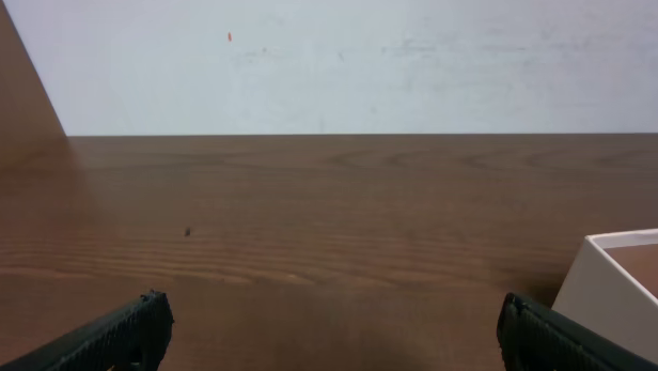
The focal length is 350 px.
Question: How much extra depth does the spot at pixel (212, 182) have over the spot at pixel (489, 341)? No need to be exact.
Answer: 9 inches

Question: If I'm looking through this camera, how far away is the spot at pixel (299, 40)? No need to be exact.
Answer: 21 inches

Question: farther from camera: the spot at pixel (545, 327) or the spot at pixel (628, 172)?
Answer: The spot at pixel (628, 172)

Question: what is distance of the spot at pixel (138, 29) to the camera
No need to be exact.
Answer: 21 inches

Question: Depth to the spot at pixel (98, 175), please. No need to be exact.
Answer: 20 inches

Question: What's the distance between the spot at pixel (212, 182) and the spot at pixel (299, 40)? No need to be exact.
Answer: 10 inches

